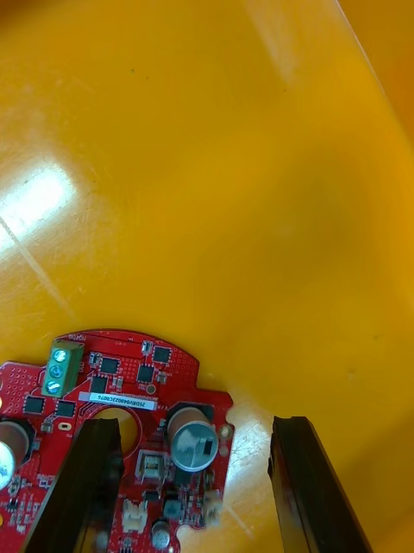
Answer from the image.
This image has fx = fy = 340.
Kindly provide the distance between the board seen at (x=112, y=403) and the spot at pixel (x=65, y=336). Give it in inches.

1.2 in.

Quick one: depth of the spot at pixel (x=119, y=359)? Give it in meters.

0.124 m.

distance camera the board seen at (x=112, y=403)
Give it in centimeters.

12.2 cm.

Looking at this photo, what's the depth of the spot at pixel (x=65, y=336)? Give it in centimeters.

12.1 cm.

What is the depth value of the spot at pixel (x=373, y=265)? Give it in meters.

0.142 m.

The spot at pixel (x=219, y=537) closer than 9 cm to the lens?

No.

